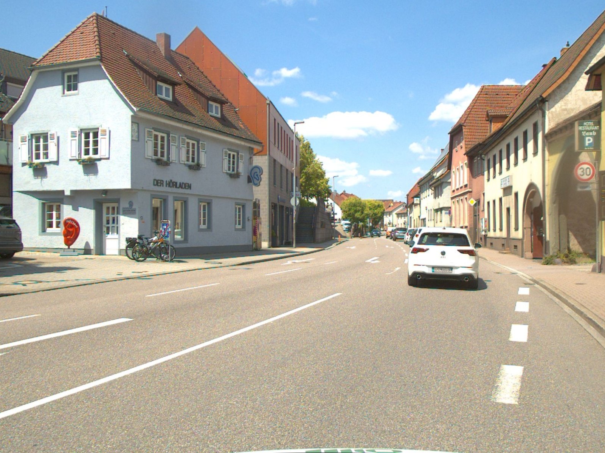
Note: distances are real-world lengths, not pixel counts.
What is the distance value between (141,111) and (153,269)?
6561mm

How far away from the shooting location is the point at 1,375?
624 centimetres

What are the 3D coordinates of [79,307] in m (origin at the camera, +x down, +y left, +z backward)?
(1.48, 4.31, -11.93)

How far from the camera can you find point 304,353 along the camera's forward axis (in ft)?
24.1

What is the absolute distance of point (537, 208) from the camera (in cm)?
2798

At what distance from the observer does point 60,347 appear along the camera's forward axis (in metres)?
7.64

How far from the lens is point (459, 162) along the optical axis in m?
51.3

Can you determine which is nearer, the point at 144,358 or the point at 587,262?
the point at 144,358

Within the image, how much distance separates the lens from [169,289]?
15066 mm

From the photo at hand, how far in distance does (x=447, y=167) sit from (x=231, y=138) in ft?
102

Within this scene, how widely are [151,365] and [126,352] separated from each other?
0.74 metres

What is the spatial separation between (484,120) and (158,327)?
1499 inches

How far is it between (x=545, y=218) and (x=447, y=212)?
3773cm

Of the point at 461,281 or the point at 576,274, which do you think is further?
the point at 576,274

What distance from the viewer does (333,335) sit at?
27.7ft

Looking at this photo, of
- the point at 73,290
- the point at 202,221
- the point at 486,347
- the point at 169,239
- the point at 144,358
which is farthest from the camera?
the point at 202,221

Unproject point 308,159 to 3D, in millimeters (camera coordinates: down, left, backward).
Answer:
(-7098, -653, -68155)

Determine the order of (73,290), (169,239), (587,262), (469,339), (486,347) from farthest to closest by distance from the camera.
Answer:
(169,239) > (587,262) > (73,290) > (469,339) > (486,347)

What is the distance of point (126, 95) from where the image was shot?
2481 cm

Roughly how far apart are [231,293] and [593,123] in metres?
12.4

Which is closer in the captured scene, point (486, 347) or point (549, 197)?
point (486, 347)

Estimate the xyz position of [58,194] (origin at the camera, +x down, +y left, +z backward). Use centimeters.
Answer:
(-131, 1057, -2679)

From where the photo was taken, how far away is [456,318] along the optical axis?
402 inches
